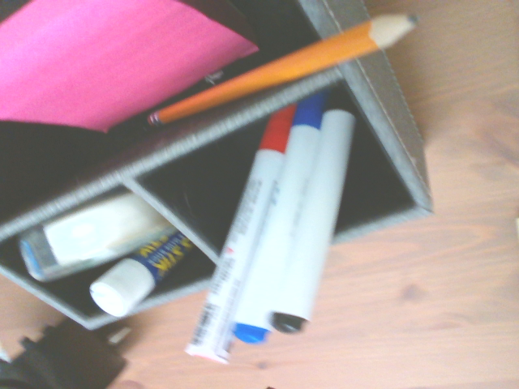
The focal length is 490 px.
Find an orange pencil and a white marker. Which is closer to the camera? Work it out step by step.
Orange pencil: pixel (374, 36), depth ≈ 11.2 cm
White marker: pixel (294, 299), depth ≈ 17.9 cm
Depths: 11.2 < 17.9
Closer to the camera: orange pencil
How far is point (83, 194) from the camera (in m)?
0.18
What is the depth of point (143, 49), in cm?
19.8
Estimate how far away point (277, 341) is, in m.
0.33
